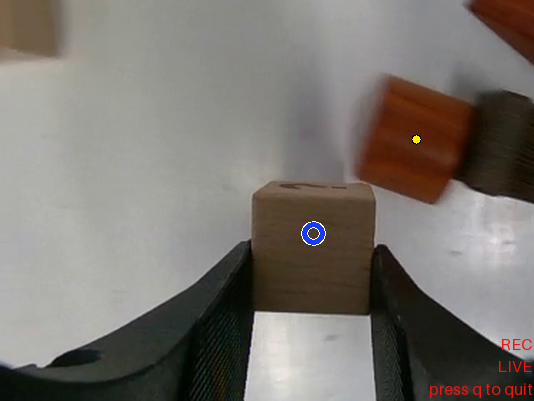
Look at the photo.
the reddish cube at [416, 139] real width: 30 millimetres.
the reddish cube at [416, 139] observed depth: 170 millimetres.
